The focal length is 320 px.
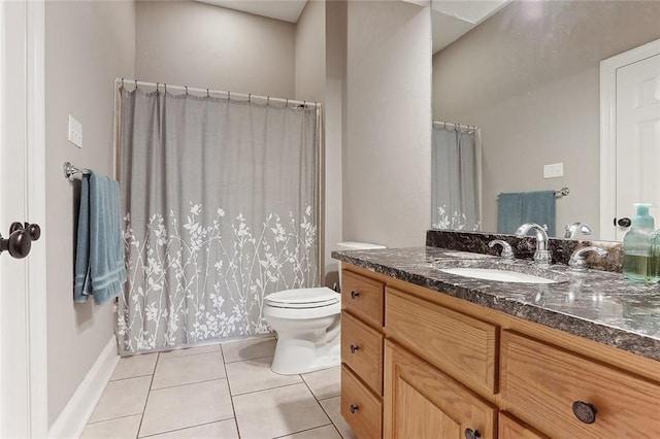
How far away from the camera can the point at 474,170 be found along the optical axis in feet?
4.93

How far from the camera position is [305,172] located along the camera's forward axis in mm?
2588

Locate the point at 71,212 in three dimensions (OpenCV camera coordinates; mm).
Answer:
(-1153, -30, 1433)

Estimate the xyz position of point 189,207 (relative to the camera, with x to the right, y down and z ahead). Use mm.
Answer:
(-1002, -84, 2285)

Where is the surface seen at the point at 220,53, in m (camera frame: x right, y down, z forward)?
(-1.06, -1.61, 3.11)

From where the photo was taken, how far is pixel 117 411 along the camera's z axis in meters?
1.56

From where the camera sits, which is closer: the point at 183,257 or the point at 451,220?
the point at 451,220

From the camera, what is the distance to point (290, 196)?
2.54 m

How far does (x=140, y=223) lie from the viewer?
2166 millimetres

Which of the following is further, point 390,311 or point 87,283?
point 87,283

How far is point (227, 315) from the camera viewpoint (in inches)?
94.0

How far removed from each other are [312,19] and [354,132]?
4.06 ft

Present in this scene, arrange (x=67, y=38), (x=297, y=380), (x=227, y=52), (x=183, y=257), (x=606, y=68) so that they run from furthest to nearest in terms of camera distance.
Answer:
1. (x=227, y=52)
2. (x=183, y=257)
3. (x=297, y=380)
4. (x=67, y=38)
5. (x=606, y=68)

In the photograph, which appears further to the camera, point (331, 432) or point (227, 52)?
point (227, 52)

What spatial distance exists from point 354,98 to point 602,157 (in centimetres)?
175

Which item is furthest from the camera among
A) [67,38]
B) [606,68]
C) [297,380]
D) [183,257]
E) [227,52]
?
[227,52]

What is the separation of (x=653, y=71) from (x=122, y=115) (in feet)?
8.63

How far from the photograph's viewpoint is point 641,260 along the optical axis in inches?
31.4

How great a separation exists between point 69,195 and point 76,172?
0.11 metres

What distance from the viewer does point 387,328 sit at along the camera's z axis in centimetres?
104

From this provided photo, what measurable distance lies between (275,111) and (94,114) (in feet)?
3.87

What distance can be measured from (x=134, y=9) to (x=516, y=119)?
317cm

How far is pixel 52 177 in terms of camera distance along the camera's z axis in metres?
1.21
